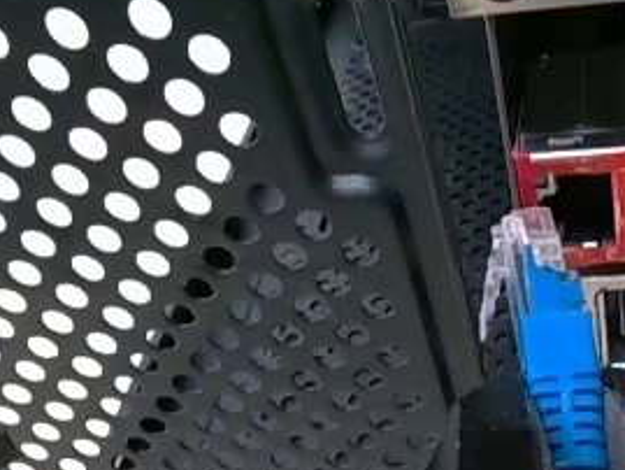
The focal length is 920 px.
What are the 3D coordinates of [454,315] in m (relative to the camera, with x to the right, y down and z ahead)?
(0.021, 0.012, 0.137)

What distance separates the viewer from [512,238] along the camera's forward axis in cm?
12.0

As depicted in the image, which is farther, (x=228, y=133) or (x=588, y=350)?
(x=228, y=133)

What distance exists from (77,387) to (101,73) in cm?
6.5

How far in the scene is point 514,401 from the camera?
82 mm

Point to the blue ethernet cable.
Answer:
(556,371)

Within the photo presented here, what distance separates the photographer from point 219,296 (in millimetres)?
143

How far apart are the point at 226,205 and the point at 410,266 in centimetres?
2.7

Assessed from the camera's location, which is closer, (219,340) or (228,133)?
(228,133)

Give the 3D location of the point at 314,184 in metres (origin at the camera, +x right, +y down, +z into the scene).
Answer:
(0.001, -0.007, 0.126)

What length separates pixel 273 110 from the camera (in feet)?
0.392

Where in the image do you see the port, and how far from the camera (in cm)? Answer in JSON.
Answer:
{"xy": [579, 201], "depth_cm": 12.8}

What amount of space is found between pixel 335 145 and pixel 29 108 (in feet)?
0.129

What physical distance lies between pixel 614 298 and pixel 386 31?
5.5 centimetres

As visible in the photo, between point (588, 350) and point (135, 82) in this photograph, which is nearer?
point (588, 350)

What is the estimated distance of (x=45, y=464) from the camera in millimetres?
183

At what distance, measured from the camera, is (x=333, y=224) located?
13.0 centimetres

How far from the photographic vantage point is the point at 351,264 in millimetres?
134

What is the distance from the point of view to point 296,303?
0.142m
